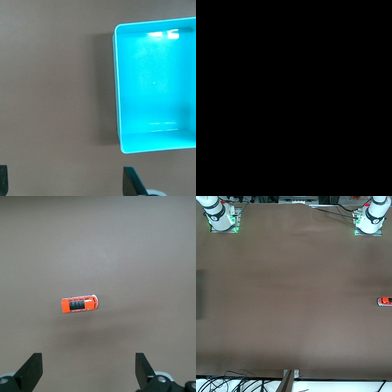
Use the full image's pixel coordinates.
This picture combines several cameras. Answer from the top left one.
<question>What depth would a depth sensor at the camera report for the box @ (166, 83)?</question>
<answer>59.3 centimetres</answer>
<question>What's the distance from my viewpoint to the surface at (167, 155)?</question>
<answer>64.1 centimetres</answer>
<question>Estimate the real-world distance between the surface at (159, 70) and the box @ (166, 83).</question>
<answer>4.4 centimetres</answer>
